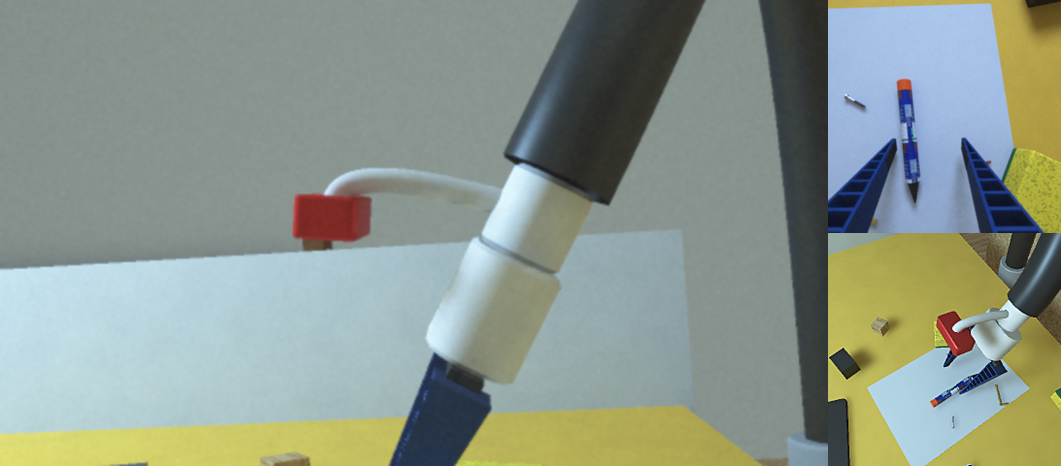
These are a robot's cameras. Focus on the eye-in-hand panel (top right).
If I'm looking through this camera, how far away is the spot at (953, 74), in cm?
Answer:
It's roughly 19.9 centimetres from the lens.
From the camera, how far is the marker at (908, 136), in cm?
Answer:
It's about 16.8 centimetres away.
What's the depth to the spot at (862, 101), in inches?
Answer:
Looks like 7.1 inches.
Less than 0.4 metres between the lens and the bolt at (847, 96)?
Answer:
yes
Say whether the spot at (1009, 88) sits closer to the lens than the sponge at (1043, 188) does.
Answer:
no
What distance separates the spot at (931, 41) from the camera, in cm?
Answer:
The spot at (931, 41) sits about 20.1 centimetres away.
